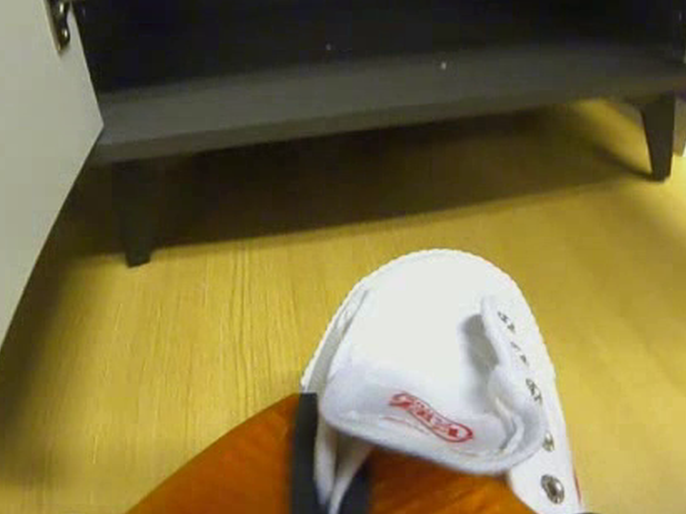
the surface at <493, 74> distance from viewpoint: 32.7 centimetres
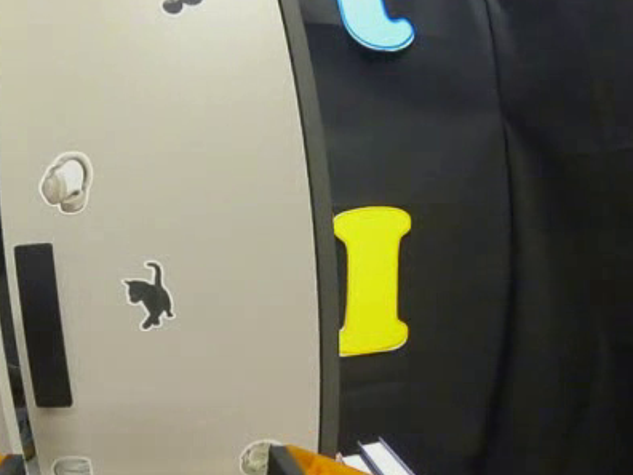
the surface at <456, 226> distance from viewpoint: 107.2 centimetres
